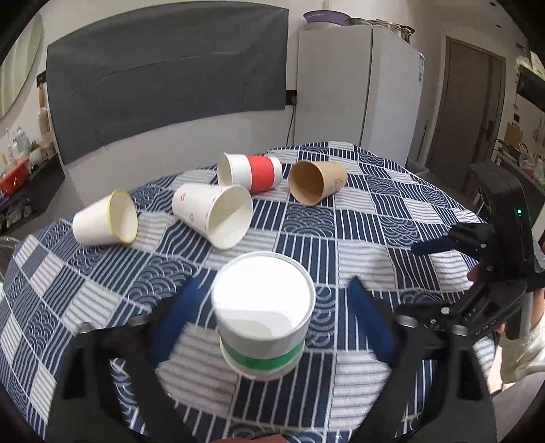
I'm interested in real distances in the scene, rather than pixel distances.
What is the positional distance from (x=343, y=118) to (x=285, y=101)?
0.36 meters

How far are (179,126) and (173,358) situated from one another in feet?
3.02

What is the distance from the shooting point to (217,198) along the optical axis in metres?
0.21

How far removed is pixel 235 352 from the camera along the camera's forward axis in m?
0.10

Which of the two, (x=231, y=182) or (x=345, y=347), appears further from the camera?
(x=231, y=182)

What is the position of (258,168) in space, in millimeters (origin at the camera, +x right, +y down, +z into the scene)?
(-20, -80, 307)

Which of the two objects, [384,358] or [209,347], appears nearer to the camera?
[384,358]

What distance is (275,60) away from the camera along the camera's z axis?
82.4cm

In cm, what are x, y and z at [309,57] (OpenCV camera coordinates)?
(18.9, -83.3, 80.6)

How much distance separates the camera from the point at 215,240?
22.4cm

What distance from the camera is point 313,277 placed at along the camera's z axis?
0.22 meters

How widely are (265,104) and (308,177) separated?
831mm

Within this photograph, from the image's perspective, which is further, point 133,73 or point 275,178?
point 133,73

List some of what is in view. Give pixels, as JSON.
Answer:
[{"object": "green band", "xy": [263, 362]}]

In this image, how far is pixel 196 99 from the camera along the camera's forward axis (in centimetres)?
77.1

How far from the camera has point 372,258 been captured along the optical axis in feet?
0.79

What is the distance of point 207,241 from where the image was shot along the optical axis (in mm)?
255

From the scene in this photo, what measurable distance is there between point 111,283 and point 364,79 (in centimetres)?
95.4
